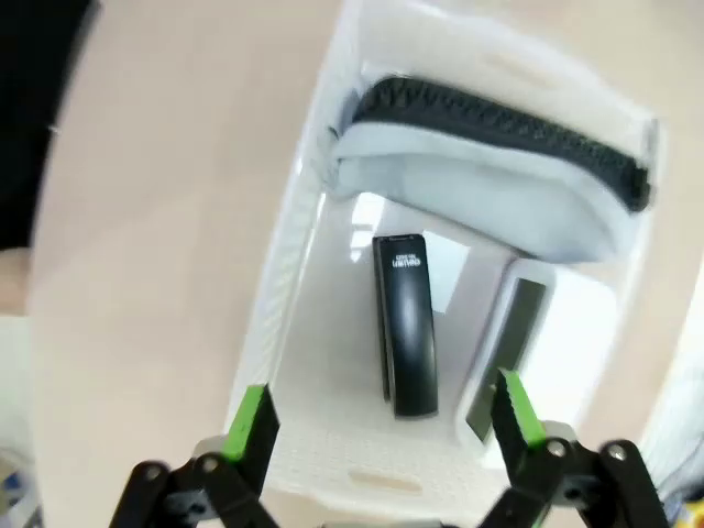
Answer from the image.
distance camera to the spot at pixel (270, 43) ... 9.8 inches
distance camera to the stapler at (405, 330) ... 9.8 inches
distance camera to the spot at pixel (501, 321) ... 10.4 inches
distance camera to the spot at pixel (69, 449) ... 11.3 inches
